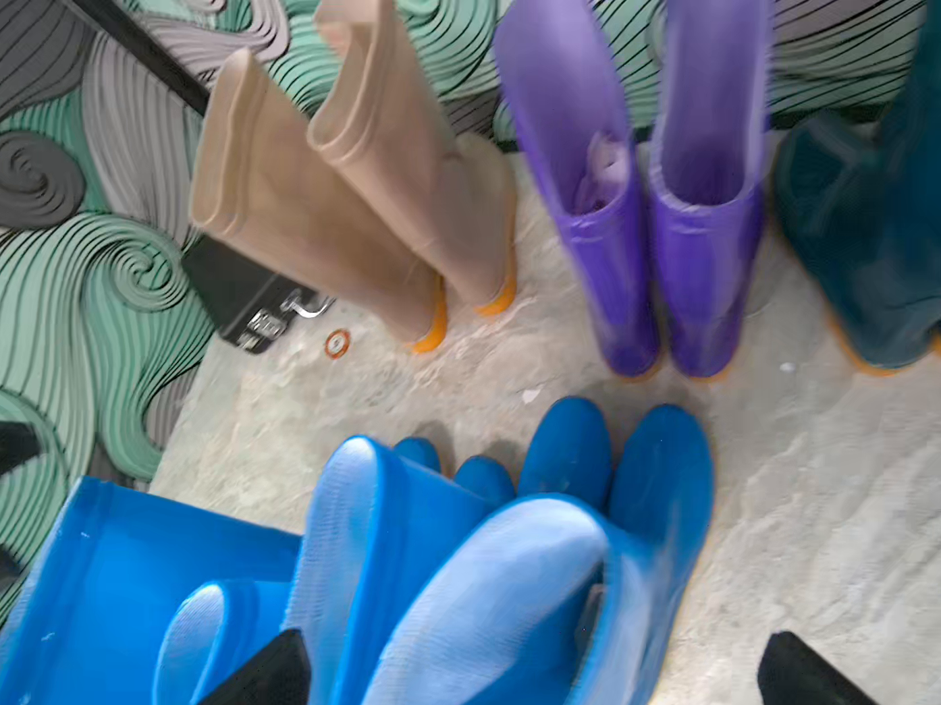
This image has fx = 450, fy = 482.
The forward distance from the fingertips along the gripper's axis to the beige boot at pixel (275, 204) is 31.2 centimeters.
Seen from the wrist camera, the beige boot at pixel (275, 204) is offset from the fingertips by 19.8 centimeters left.
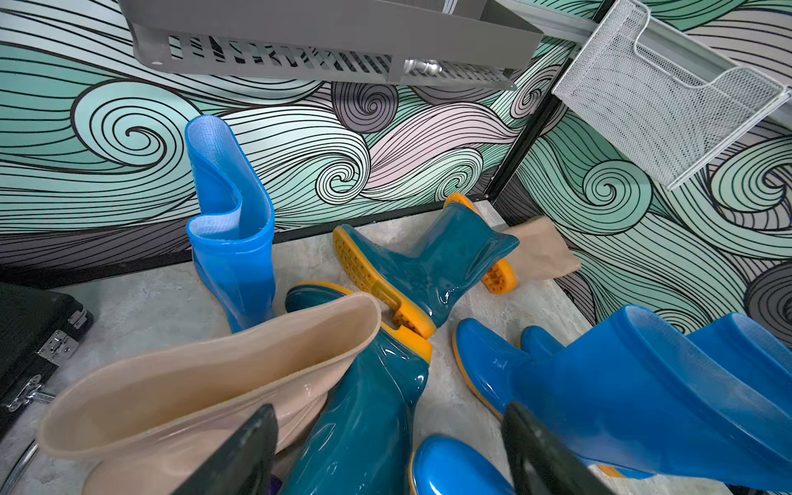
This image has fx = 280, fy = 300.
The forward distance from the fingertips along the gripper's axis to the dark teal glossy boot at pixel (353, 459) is 11.8 centimeters.
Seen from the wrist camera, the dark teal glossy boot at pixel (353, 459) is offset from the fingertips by 4.2 centimeters left.
